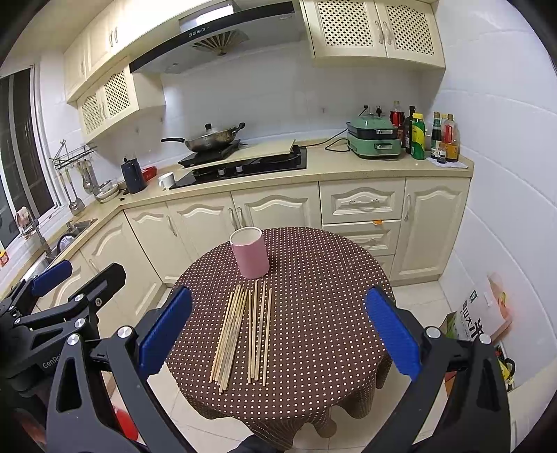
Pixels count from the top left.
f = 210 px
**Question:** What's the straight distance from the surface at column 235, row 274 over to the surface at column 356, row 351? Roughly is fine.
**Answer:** Approx. 0.36 m

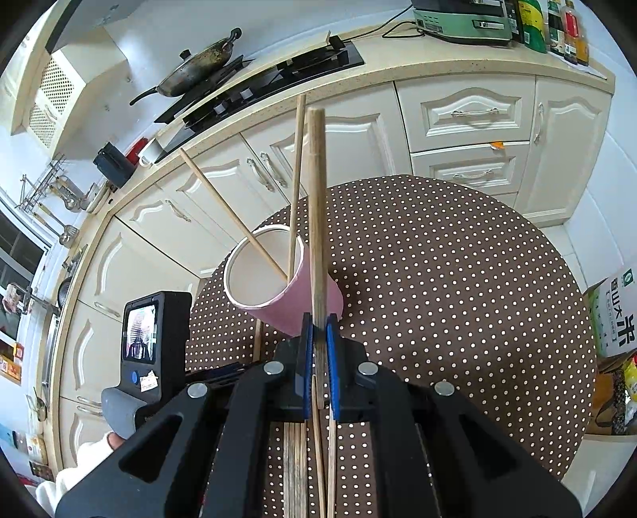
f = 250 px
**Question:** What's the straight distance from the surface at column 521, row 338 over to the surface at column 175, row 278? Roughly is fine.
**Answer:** Approx. 1.37 m

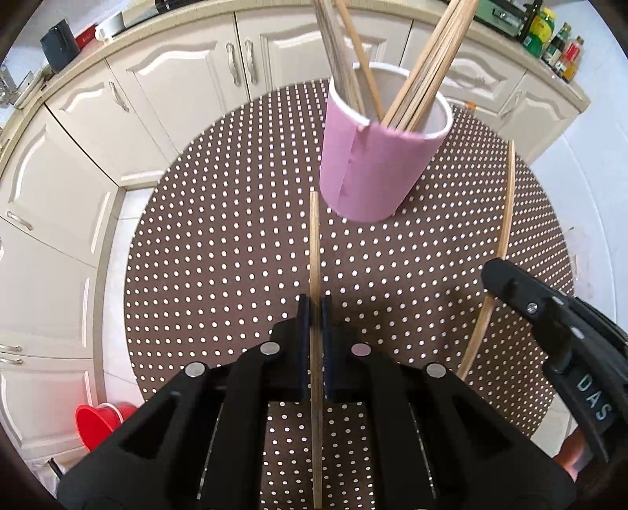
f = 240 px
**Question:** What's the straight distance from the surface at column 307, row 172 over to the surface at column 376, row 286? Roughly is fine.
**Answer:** Approx. 0.12 m

